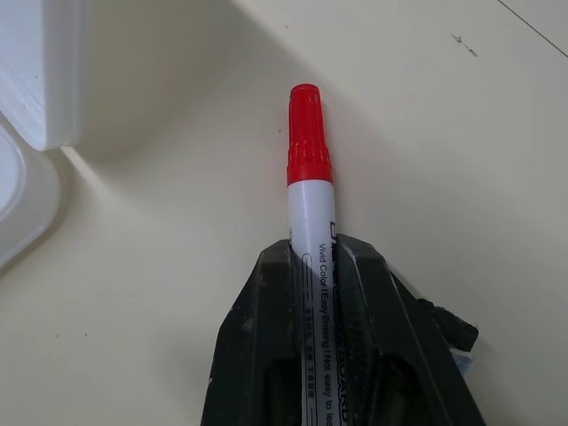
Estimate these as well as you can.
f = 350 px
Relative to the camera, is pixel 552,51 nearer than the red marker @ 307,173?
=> No
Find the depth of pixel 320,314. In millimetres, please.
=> Approx. 83 mm
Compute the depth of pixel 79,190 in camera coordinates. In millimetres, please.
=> Approx. 118 mm
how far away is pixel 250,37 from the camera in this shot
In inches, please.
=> Approx. 5.4 in
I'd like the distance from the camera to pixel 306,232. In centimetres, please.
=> Approx. 9.2 cm
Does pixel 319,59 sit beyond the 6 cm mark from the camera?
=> Yes
